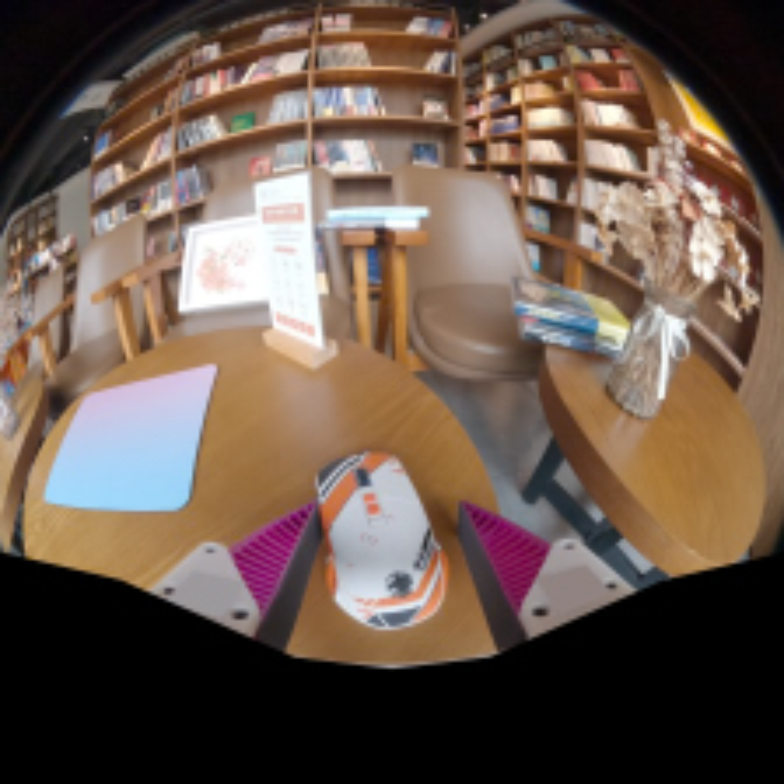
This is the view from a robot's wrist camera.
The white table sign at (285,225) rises 20.0 cm from the tabletop.
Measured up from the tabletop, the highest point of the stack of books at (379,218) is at 13.8 cm.
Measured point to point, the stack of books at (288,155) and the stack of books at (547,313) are 164.7 cm apart.
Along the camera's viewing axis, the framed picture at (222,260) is 73.6 cm out.
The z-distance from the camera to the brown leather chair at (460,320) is 66.8 cm.
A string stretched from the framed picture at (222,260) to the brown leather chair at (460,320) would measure 69.0 cm.
